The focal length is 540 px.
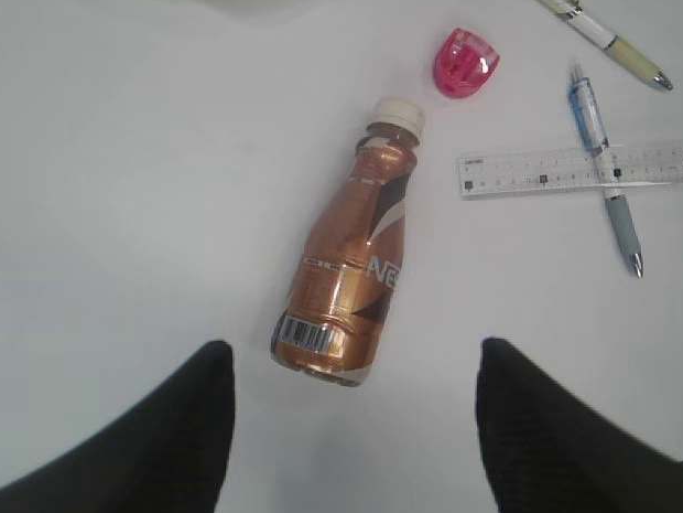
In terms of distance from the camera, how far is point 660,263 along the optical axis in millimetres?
368

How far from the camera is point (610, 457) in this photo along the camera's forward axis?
0.248 ft

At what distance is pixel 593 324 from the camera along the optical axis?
359 millimetres

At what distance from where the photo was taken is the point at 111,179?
328 mm

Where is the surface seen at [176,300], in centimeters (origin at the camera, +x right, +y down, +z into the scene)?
(-9.9, 2.6, 32.8)

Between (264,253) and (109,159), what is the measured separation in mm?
109

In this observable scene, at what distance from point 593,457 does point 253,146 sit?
11.64 inches

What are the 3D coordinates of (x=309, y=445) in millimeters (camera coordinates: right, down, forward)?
(-19, 113, 331)

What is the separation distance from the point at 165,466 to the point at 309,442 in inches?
10.33

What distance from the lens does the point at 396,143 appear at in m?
0.306

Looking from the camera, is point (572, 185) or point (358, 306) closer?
point (358, 306)

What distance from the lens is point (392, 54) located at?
1.169 ft

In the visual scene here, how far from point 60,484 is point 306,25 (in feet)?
1.094

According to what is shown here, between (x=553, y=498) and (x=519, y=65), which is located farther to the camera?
(x=519, y=65)

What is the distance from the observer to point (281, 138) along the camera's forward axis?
1.124ft

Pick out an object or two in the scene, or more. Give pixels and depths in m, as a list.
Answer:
- blue pen [605,171]: 0.359 m
- ruler [577,169]: 0.360 m

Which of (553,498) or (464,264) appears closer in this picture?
(553,498)

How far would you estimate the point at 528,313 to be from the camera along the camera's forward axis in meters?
0.354
